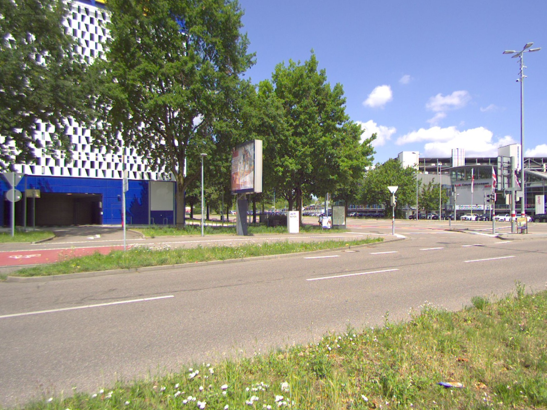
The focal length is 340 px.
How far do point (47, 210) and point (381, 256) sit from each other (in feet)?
133

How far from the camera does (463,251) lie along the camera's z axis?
41.4ft

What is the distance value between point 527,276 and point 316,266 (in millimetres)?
4917

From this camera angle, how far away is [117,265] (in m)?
9.26

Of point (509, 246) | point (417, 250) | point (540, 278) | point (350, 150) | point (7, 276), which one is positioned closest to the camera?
point (540, 278)

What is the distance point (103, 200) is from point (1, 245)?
69.7 feet

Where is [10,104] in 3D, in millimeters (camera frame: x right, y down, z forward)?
(-13822, -5073, 18454)

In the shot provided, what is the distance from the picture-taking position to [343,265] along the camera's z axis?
30.3 feet

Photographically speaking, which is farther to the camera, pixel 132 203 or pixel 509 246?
pixel 132 203

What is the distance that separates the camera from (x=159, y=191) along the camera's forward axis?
1217 inches

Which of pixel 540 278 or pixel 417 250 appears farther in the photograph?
pixel 417 250

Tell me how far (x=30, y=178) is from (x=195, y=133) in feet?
62.1

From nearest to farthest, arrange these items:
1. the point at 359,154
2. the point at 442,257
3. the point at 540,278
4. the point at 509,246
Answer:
the point at 540,278 → the point at 442,257 → the point at 509,246 → the point at 359,154

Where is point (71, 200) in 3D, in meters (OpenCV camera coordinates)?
(-23.52, -0.49, 40.62)

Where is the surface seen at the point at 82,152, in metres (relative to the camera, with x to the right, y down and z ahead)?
(-18.53, -4.91, 33.74)

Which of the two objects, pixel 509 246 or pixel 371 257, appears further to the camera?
pixel 509 246

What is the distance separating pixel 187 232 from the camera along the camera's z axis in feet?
64.4

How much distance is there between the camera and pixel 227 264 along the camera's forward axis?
10047 mm

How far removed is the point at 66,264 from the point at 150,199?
72.3 ft

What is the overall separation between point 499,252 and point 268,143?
16608mm

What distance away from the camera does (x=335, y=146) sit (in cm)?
2933

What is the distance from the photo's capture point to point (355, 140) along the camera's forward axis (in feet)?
105

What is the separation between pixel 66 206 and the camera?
4036 centimetres
